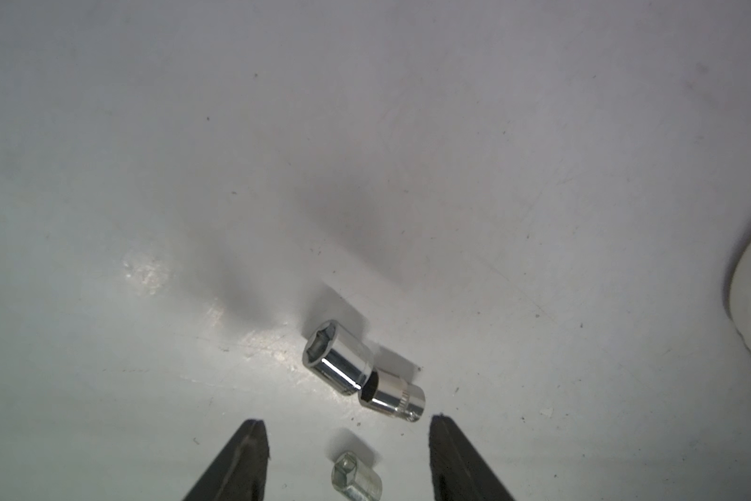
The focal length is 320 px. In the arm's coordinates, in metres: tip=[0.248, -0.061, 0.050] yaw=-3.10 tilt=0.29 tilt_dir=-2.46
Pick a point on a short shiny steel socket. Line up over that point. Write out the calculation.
Short shiny steel socket: pixel (338, 356)
Spot straight below the gripper: (320, 376)
Offset right in the image: about 0.007 m
Offset up in the image: about 0.007 m
Image right, in the arm's axes = (cos(yaw), sin(yaw)) = (cos(-3.10), sin(-3.10)) = (-0.999, -0.042)
Image up, in the arm's axes = (-sin(yaw), cos(yaw)) = (0.042, -0.999)
Move = offset right * image right + offset up * image up = 0.007 * (-0.999, -0.042) + 0.007 * (0.042, -0.999) = (-0.007, -0.007) m
Target = tip + move = (0.248, -0.061) + (-0.007, -0.007) = (0.241, -0.068) m
Distance to move = sqrt((-0.007)^2 + (-0.007)^2) = 0.010 m
Lined up before moving (within 0.02 m)? 0.010 < 0.02, so yes
